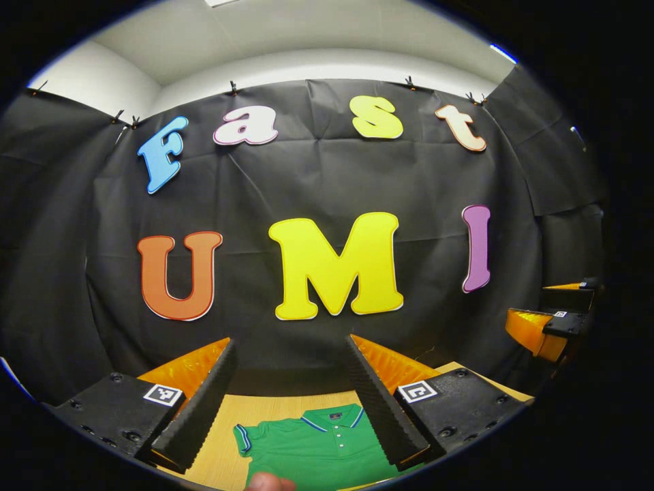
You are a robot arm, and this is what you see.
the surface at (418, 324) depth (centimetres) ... 54.4
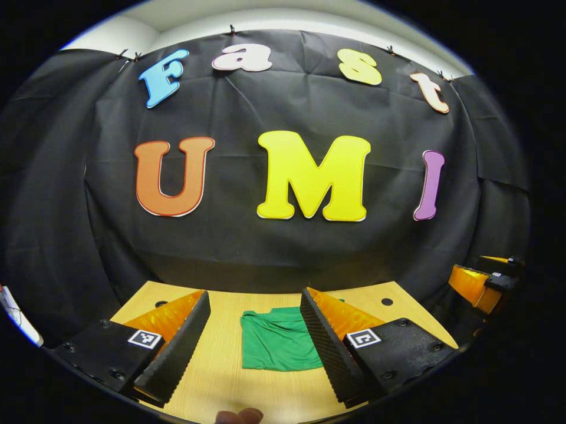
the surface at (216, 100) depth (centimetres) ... 45.9
